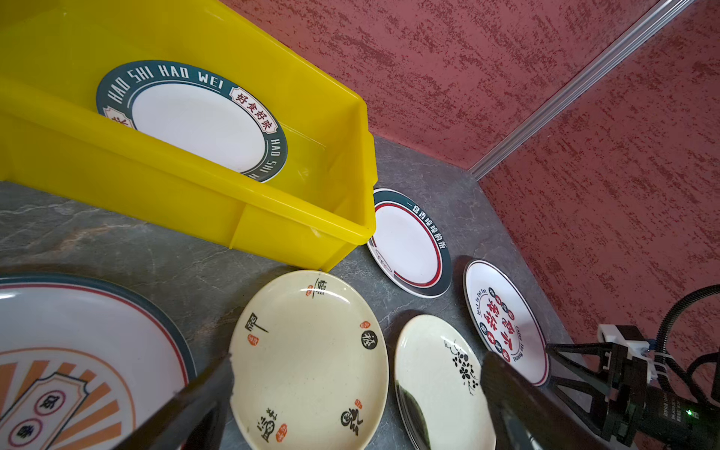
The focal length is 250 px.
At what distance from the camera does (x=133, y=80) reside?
262mm

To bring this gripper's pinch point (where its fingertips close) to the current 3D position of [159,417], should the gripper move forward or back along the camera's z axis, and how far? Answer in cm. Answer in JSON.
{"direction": "back", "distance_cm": 2.8}

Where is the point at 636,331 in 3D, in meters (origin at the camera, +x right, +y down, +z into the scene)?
(0.420, 0.152, 0.379)

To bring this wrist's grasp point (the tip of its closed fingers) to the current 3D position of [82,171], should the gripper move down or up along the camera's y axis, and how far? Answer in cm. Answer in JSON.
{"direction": "up", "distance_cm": 8.4}

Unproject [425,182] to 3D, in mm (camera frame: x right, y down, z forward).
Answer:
(154, -87, 576)

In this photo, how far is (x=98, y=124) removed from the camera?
0.142 m

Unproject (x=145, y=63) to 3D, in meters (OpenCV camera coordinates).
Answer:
(-0.232, -0.164, 0.276)

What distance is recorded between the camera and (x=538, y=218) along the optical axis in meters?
0.709

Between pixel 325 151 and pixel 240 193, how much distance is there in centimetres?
24.6

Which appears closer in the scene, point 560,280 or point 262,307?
point 262,307

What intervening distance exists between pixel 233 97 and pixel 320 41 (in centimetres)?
17.8

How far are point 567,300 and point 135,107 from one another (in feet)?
2.948

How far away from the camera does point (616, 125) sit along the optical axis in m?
0.595

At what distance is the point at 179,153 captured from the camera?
16.1cm

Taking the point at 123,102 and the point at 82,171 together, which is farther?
the point at 123,102

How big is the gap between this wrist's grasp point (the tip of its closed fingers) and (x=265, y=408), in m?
0.148

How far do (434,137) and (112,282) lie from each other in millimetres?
669

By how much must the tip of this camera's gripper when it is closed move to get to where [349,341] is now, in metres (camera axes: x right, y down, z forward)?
(-0.007, 0.064, 0.170)

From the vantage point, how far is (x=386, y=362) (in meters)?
0.258

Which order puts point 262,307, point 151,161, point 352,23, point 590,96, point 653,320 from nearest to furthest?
point 151,161
point 262,307
point 352,23
point 653,320
point 590,96

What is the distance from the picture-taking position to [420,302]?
0.361 m

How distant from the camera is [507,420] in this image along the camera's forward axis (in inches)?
3.19

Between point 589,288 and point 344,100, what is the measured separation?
702 mm

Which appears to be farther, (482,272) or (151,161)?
(482,272)

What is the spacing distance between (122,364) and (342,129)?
33.2 centimetres

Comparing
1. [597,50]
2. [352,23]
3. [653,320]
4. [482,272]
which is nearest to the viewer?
[352,23]

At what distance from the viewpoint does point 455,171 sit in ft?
2.348
